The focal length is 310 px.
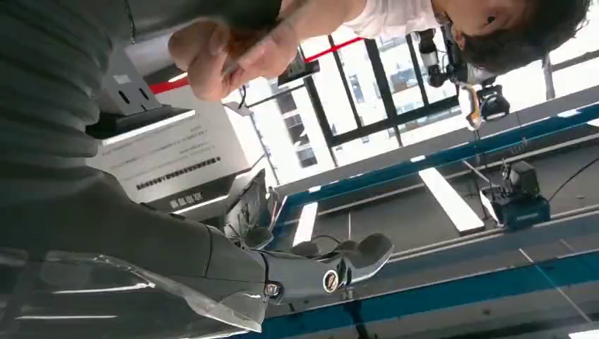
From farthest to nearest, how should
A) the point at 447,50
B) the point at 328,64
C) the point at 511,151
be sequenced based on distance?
1. the point at 328,64
2. the point at 511,151
3. the point at 447,50

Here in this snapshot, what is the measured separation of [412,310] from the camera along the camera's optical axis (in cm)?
207.9

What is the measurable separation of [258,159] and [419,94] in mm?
2816

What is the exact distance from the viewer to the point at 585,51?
151.30 inches

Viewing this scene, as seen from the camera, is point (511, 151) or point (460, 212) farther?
point (511, 151)

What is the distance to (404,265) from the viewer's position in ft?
7.141

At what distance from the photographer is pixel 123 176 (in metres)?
5.087

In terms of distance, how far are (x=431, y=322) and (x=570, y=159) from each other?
2540 mm

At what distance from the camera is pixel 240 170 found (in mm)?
4921

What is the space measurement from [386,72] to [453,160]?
190.0 centimetres

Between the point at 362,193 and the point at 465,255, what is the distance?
200.8 centimetres

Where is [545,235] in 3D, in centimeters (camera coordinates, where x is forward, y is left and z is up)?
(193.6, -157.2, -40.9)

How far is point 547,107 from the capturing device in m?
3.695

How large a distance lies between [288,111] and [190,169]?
1.880 meters

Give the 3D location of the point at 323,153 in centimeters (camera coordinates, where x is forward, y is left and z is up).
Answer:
(524.1, -40.8, 30.9)

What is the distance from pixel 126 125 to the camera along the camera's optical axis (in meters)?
0.937

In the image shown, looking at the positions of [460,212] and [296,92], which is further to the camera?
[296,92]

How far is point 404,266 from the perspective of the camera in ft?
7.166

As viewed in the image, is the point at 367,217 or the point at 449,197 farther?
the point at 367,217

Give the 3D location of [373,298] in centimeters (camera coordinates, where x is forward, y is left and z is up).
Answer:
(216.3, -52.1, -90.0)

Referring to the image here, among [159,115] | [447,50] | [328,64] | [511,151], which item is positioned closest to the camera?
[159,115]

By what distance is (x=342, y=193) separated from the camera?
3999 millimetres

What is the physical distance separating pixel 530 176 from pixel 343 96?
343.3 centimetres
